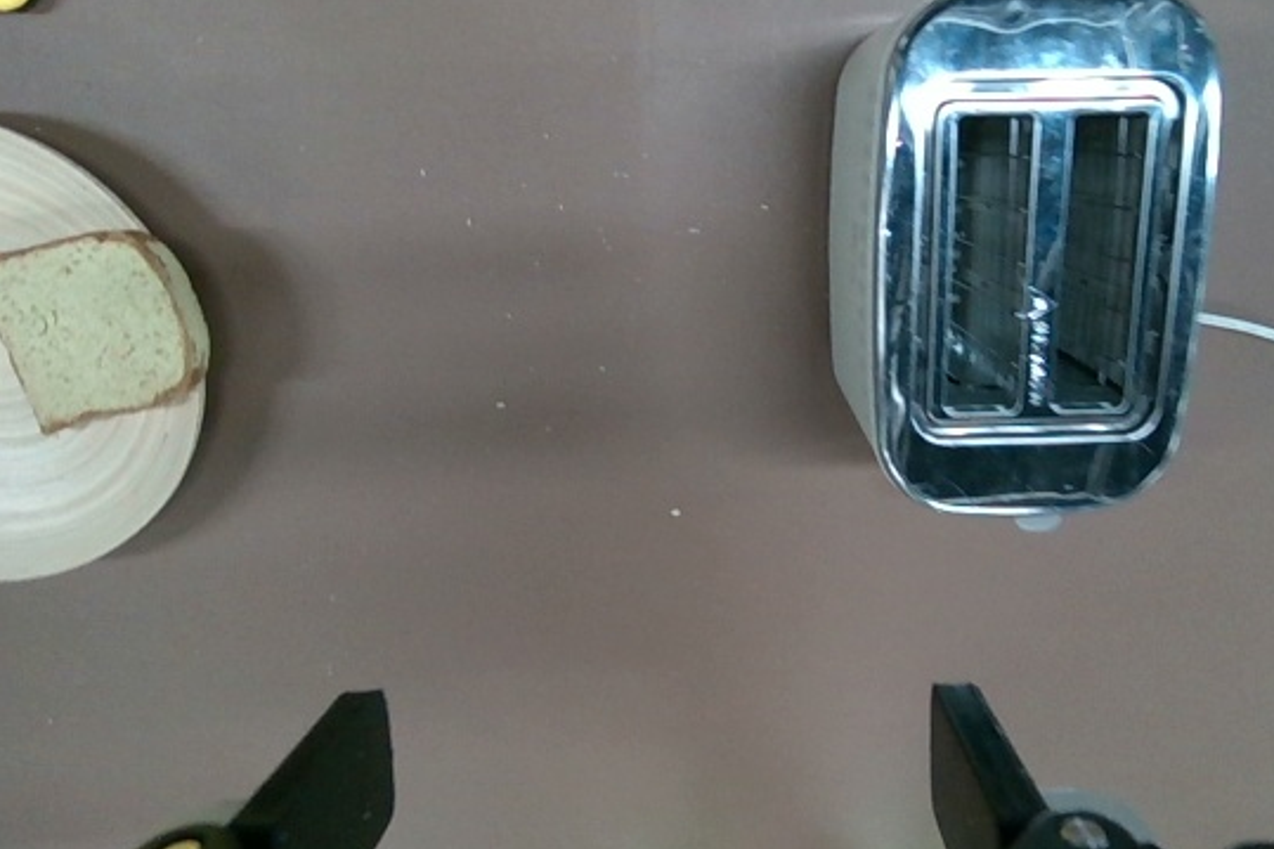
Q1. Does the slice fit in 8 cm of space side to side? (yes/no)
A1. no

Q2. Taking depth into account, what's the distance between the plate at [50, 502] and the slice at [93, 313]? Tell me briefly.
A2. approx 14.6 cm

Q3. Camera-to-plate at [50, 502] range? Tell me briefly.
A3. Somewhere near 62.2 cm.

